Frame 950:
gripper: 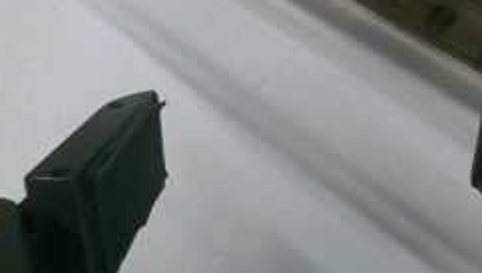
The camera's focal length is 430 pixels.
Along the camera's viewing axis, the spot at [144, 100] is 9 centimetres out.
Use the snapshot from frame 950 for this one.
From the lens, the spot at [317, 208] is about 15 centimetres away.
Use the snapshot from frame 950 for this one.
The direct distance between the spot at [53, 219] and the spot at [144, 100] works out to 3 centimetres.
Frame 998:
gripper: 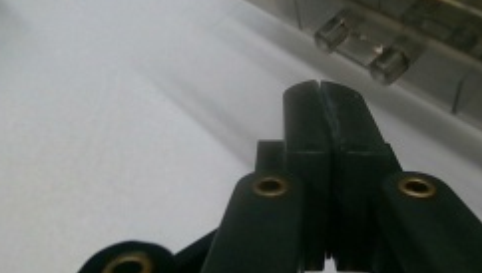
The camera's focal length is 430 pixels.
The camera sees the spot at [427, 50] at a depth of 13 centimetres.
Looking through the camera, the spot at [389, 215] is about 7 centimetres away.
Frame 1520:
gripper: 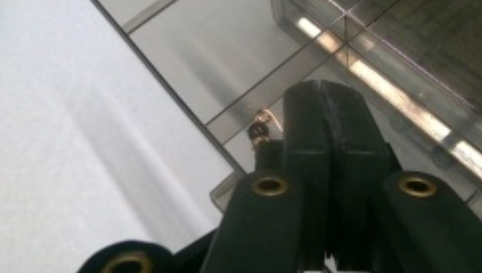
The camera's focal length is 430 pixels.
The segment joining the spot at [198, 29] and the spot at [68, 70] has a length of 8 centimetres.
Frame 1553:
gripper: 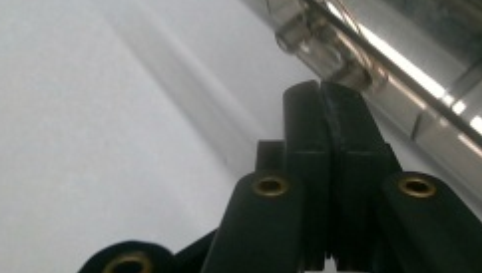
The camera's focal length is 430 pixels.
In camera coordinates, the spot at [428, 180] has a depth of 7 centimetres.
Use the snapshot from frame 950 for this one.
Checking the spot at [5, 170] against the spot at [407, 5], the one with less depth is the spot at [5, 170].
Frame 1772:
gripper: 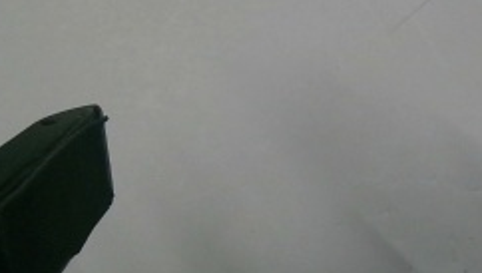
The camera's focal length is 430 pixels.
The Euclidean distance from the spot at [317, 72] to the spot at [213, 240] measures 8 centimetres.
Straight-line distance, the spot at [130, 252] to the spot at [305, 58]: 10 centimetres.
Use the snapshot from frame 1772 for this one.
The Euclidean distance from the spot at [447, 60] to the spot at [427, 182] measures 6 centimetres.
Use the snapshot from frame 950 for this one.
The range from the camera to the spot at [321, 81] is 19 centimetres.
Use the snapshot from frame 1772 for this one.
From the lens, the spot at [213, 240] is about 14 centimetres away.
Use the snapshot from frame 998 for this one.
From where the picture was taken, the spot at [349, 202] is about 8 centimetres away.
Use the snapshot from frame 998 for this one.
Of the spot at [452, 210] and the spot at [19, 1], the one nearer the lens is the spot at [452, 210].
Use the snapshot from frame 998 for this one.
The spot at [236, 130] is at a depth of 25 centimetres.
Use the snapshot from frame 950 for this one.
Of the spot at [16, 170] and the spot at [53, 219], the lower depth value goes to the spot at [53, 219].
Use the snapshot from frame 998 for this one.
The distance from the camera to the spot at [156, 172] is 25 centimetres.
